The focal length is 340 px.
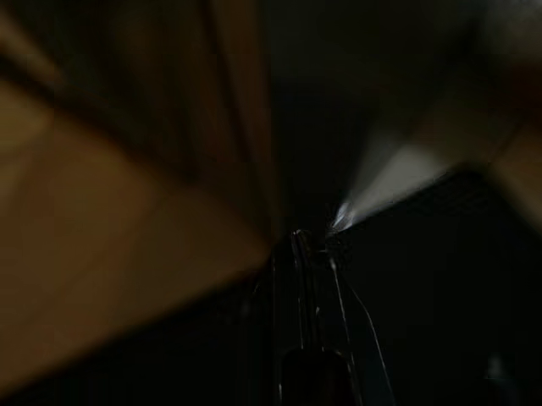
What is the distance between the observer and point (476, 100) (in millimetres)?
842

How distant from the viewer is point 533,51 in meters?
0.76

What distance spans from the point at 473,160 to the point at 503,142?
0.318ft

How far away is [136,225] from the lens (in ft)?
2.75

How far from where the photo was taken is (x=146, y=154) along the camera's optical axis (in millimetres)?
889

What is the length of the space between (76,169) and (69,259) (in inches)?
10.19

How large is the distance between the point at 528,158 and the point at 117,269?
3.387 feet

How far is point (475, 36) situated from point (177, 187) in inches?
31.36

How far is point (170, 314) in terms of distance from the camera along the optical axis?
74.8cm

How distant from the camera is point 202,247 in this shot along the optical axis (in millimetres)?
799

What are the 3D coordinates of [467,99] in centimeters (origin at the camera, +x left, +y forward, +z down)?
(-49.9, 84.0, -26.3)

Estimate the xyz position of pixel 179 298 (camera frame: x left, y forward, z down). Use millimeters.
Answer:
(203, 759, 213)

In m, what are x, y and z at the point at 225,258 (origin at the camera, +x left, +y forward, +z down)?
(0.101, 0.783, 0.127)

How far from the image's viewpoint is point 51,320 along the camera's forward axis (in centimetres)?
78.1

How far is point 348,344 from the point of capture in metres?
0.07

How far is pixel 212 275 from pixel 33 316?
0.44 metres

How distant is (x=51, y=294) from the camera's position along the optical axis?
0.80m

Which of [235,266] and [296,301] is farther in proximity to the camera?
[235,266]

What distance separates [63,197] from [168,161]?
1.094 feet

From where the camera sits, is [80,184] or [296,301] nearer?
[296,301]

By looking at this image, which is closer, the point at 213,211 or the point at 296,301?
the point at 296,301
